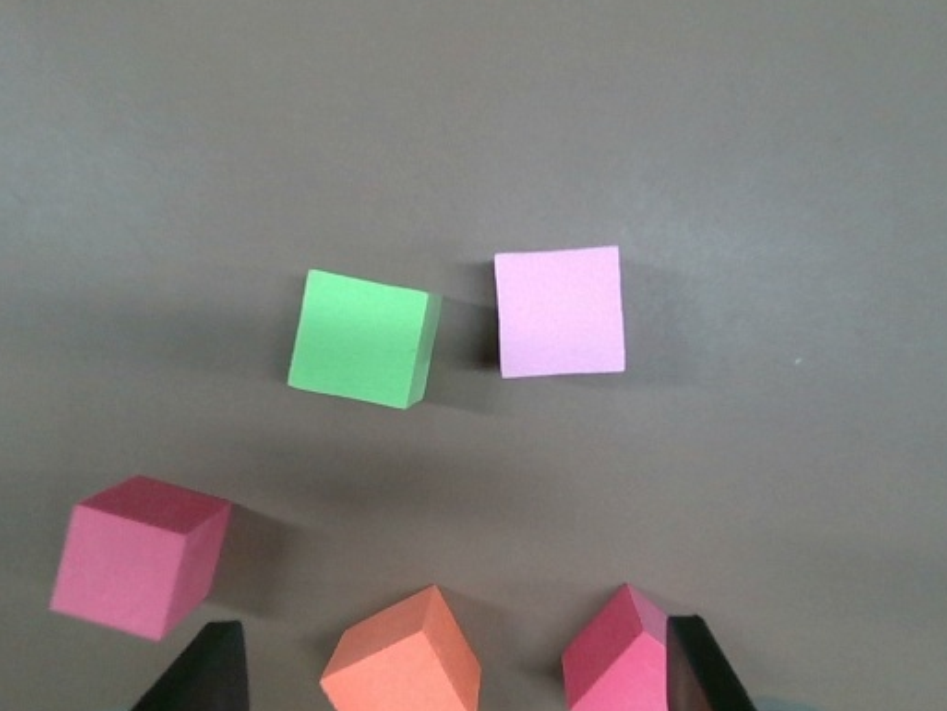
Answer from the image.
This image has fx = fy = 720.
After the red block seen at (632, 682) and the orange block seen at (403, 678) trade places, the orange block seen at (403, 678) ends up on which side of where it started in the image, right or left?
Right
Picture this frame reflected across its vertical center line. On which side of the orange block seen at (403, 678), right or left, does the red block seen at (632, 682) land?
Left
